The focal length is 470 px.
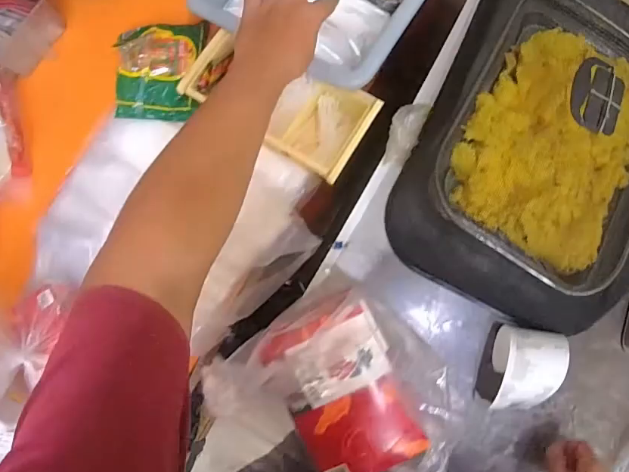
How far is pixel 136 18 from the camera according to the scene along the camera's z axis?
2.209 feet

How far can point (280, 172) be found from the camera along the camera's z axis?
0.581 m

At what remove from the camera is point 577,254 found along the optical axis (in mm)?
516

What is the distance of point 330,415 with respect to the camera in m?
0.434

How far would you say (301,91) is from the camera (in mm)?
559

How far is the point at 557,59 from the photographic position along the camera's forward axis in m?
0.549

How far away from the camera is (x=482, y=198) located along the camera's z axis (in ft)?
1.734

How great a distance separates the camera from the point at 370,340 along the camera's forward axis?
0.443 m

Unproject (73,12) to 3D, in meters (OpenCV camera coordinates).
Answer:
(-0.422, -0.371, 0.659)

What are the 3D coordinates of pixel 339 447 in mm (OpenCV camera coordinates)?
(25, 217, 441)

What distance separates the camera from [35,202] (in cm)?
64.2

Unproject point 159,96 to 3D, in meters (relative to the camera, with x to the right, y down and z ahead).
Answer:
(-0.210, -0.184, 0.583)
